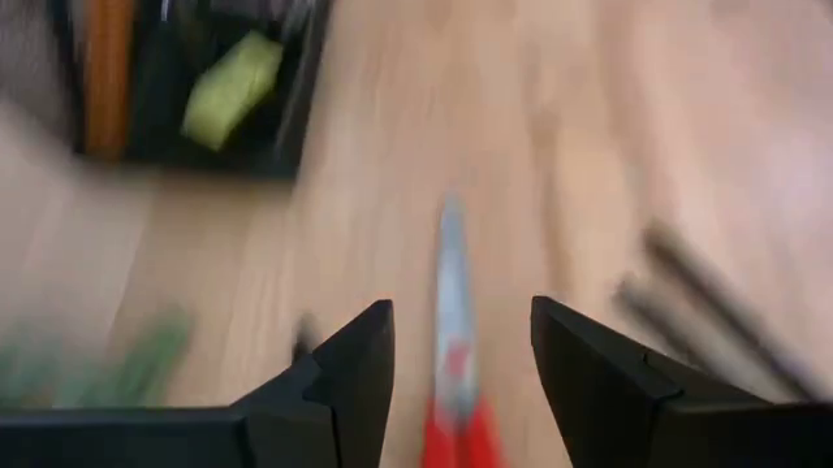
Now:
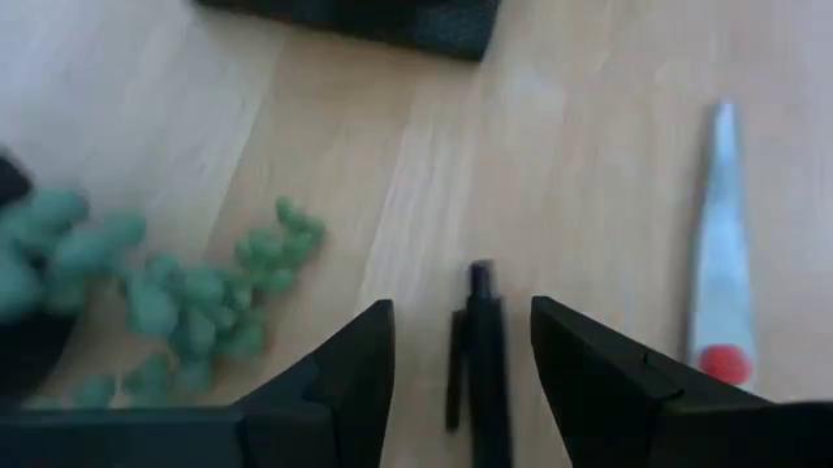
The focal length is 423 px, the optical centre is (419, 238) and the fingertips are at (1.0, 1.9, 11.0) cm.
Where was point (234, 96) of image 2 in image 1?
[120, 234]
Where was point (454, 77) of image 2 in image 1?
[277, 202]
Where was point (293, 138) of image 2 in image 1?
[167, 260]
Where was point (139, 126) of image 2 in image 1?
[46, 267]
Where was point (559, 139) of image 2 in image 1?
[351, 238]
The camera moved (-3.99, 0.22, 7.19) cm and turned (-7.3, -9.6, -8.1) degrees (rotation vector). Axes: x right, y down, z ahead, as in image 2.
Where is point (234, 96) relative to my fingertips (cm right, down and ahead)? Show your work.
Same point in image 1: (120, 234)
Lens distortion: small
Without the rotation = (120, 234) rotated by (7.3, 9.6, 8.1) degrees = (219, 149)
Parallax in y = 149 - 96 = 53 px
Pixels from centre = 149 - 238 = -89 px
Depth = (focal length · move down - pixels from centre · move ahead) / parallax = (423 · 0.22 - (-89) · 7.19) / 53 = (93.06 - (-639.91)) / 53 = 732.97 / 53 = 13.8 cm
Right of the camera = (x - centre x) · depth / focal length = (234 - 419) · 13.8 / 423 = -6.0 cm
Down from the camera = (y - centre y) · depth / focal length = (96 - 238) · 13.8 / 423 = -4.6 cm
From the fingertips = (right, down, depth) - fingertips = (-6.0, -4.6, 13.8) - (1.0, 1.9, 11.0) = (-7.0, -6.5, 2.8) cm
Is that point where the fingertips would close? no
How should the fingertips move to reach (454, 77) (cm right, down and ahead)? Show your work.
Same point in image 1: (277, 202)
Lens distortion: small
Without the rotation = (277, 202) rotated by (7.3, 9.6, 8.1) degrees = (360, 135)
Parallax in x = 360 - 454 = -94 px
Pixels from centre = 360 - 419 = -59 px
Depth = (focal length · move right - pixels from centre · move ahead) / parallax = (423 · (-3.99) - (-59) · 7.19) / (-94) = (-1687.77 - (-424.21)) / (-94) = -1263.56 / (-94) = 13.4 cm
Right of the camera = (x - centre x) · depth / focal length = (454 - 419) · 13.4 / 423 = 1.1 cm
Down from the camera = (y - centre y) · depth / focal length = (77 - 238) · 13.4 / 423 = -5.1 cm
From the fingertips = (right, down, depth) - fingertips = (1.1, -5.1, 13.4) - (1.0, 1.9, 11.0) = (0.1, -7.0, 2.4) cm
Is that point where the fingertips would close? no
